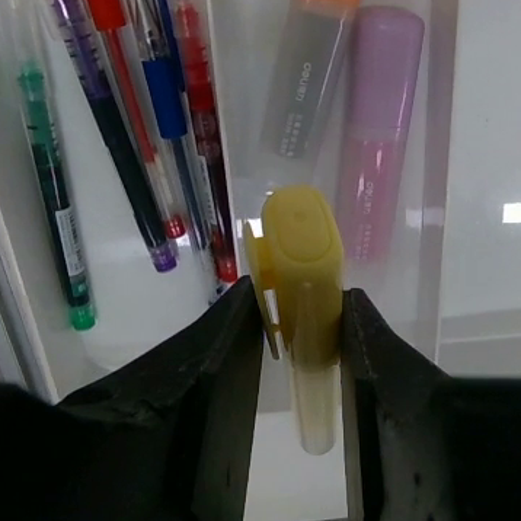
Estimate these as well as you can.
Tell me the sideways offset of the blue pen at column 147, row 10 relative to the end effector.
Left: 0.056 meters.
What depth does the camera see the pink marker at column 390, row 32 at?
0.198 meters.
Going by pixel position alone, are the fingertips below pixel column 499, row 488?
No.
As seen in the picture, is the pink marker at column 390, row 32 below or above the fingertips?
Above.
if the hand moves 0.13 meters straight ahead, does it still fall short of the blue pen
No.
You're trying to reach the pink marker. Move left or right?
Right.
